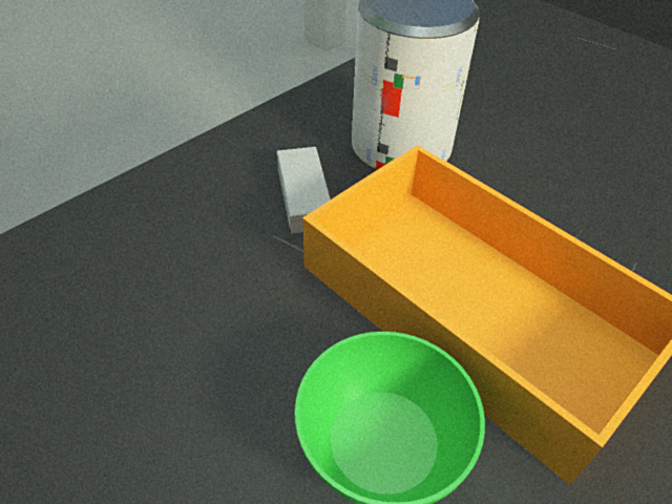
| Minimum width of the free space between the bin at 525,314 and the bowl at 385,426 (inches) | 0.3 |
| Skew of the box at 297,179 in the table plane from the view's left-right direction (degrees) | 79 |
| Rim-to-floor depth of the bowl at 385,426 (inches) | 1.2 |
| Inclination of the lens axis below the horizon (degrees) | 47 |
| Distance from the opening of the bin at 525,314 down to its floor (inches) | 1.5 |
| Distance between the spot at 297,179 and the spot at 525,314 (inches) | 6.5 |
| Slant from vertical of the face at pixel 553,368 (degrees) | 90 |
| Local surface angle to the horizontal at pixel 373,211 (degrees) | 90 |
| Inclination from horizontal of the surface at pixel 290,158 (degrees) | 0 |
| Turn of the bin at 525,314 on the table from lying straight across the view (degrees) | 46 |
